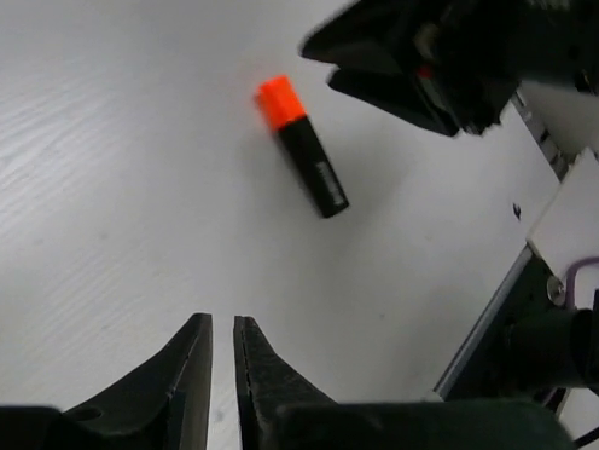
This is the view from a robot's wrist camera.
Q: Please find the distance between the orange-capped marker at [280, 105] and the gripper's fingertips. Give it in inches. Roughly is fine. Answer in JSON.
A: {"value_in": 9}
